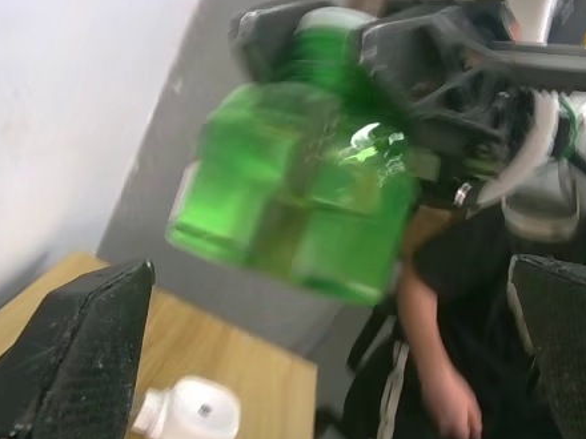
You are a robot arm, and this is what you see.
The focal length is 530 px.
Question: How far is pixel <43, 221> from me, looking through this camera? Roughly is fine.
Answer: Around 50 centimeters.

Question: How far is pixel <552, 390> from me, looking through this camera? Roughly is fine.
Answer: Around 9 centimeters.

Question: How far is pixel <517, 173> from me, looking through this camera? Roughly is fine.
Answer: Around 16 centimeters.

